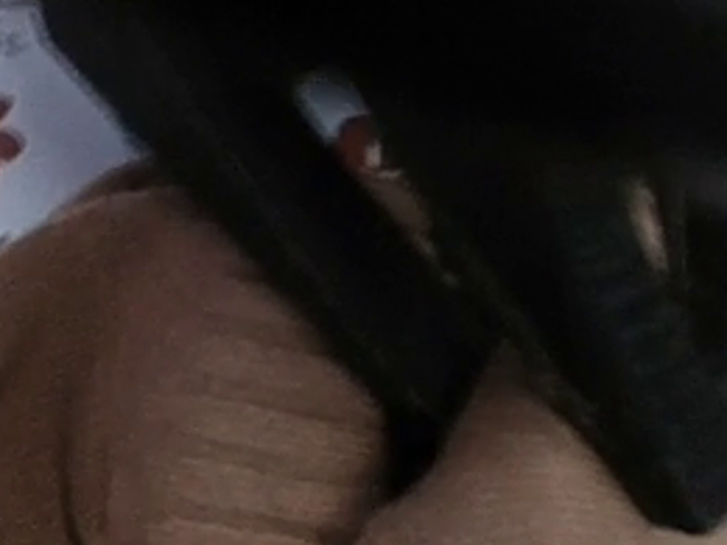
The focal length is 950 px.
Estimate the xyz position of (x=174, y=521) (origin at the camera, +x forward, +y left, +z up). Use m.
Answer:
(0.103, 0.021, -0.027)

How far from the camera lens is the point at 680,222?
0.284ft

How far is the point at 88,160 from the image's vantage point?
139mm

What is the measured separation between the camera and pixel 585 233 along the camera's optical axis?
68 mm

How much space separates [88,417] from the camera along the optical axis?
0.109 m

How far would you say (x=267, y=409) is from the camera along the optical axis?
0.106 m

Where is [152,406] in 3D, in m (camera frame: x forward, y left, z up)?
(0.108, 0.024, -0.015)

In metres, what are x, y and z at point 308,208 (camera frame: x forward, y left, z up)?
(0.094, 0.005, 0.006)

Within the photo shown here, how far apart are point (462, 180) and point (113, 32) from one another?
42mm

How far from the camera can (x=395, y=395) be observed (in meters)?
0.100

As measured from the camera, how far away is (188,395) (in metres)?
0.107

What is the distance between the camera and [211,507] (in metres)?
0.103

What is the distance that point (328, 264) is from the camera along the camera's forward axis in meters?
0.095
